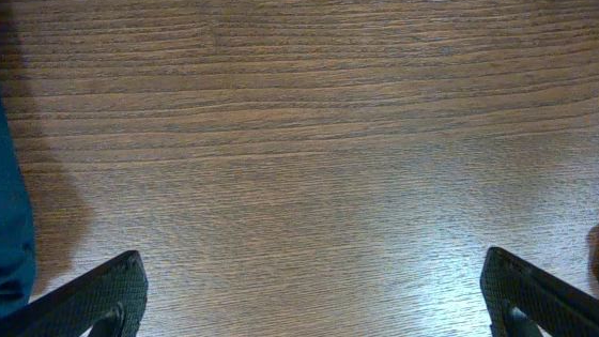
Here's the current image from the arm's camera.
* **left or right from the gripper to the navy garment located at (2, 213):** Left.
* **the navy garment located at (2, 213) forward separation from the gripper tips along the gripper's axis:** 47 mm.
